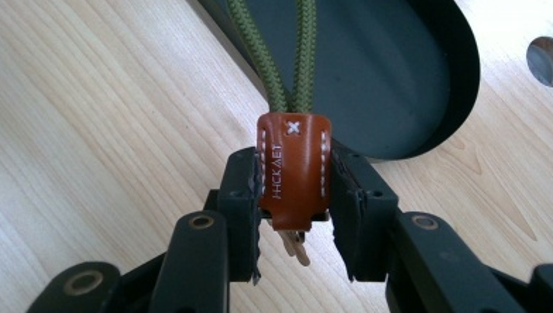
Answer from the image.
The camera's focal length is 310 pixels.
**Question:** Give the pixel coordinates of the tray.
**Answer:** x=419, y=78

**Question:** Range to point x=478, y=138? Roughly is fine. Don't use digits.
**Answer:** Twenty-six centimetres

